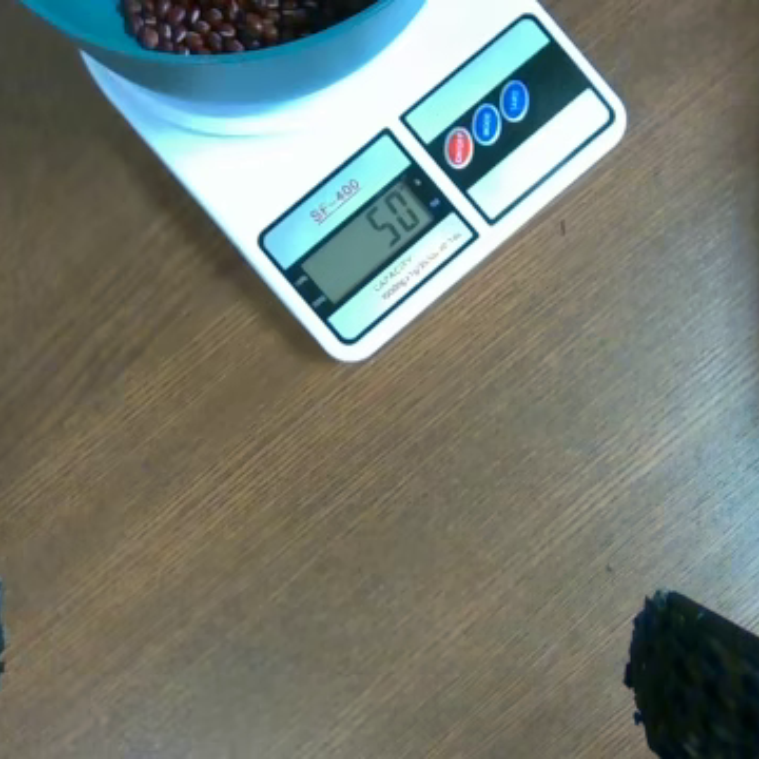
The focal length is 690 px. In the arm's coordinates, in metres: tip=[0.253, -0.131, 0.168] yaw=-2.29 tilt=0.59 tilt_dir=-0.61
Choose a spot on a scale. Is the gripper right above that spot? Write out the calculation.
Scale: pixel (386, 237)
Where the gripper would land: (357, 524)
Offset right in the picture: about 0.011 m
Offset up in the picture: about 0.111 m
Picture right, in the arm's axes = (cos(yaw), sin(yaw)) = (cos(-2.29), sin(-2.29)) = (-0.659, -0.752)
Picture up, in the arm's axes = (-sin(yaw), cos(yaw)) = (0.752, -0.659)
Move = offset right * picture right + offset up * picture up = 0.011 * (-0.659, -0.752) + 0.111 * (0.752, -0.659) = (0.076, -0.081) m
New position = tip + move = (0.253, -0.131) + (0.076, -0.081) = (0.329, -0.212) m
Length of the move = sqrt(0.076^2 + (-0.081)^2) = 0.111 m
Lined up (within 0.02 m)? 0.111 >= 0.02, so no
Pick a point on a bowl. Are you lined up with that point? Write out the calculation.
Bowl: pixel (222, 60)
Where the gripper would land: (357, 524)
Offset right in the picture: about -0.035 m
Offset up in the picture: about 0.131 m
Picture right, in the arm's axes = (cos(yaw), sin(yaw)) = (cos(-2.29), sin(-2.29)) = (-0.659, -0.752)
Picture up, in the arm's axes = (-sin(yaw), cos(yaw)) = (0.752, -0.659)
Move = offset right * picture right + offset up * picture up = -0.035 * (-0.659, -0.752) + 0.131 * (0.752, -0.659) = (0.122, -0.060) m
New position = tip + move = (0.253, -0.131) + (0.122, -0.060) = (0.375, -0.191) m
Length of the move = sqrt(0.122^2 + (-0.060)^2) = 0.136 m
Lined up (within 0.02 m)? 0.136 >= 0.02, so no
